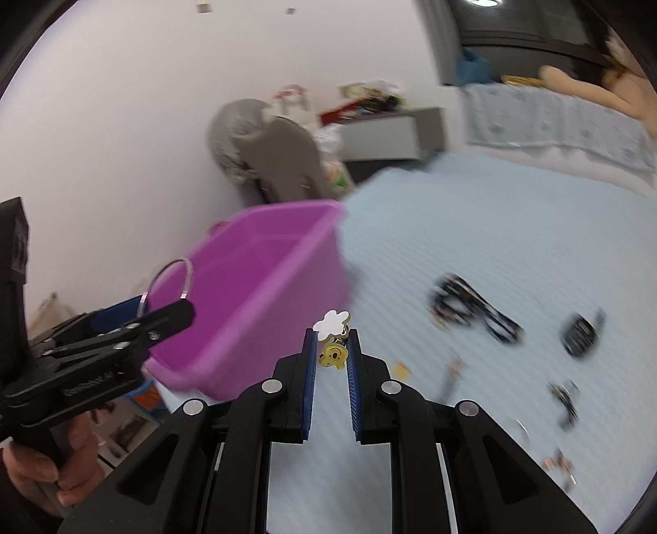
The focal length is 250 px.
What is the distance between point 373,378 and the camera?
0.084m

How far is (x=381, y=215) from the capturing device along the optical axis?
707mm

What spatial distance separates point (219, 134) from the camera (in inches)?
42.61

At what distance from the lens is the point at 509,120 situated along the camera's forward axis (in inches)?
30.84

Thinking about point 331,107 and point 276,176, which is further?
point 331,107

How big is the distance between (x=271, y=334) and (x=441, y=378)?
23.6 cm

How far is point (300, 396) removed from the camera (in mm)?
76

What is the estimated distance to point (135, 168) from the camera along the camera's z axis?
0.887 metres

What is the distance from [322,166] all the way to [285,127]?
0.205 m

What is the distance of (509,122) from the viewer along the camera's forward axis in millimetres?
790

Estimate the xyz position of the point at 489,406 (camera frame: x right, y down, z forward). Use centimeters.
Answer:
(20.8, 16.3, 25.1)

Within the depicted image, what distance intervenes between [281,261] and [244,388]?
0.326 meters

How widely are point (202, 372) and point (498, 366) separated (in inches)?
14.50

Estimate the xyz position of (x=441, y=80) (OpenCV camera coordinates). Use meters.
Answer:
(0.564, -1.016, 0.884)

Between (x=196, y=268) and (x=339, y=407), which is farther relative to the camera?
(x=196, y=268)

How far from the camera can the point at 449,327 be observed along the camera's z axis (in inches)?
14.47

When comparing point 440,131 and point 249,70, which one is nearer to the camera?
point 440,131
